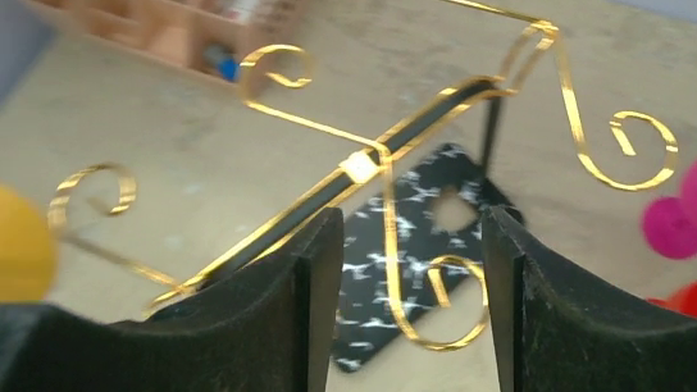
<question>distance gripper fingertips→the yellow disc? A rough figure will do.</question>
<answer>0.21 m</answer>
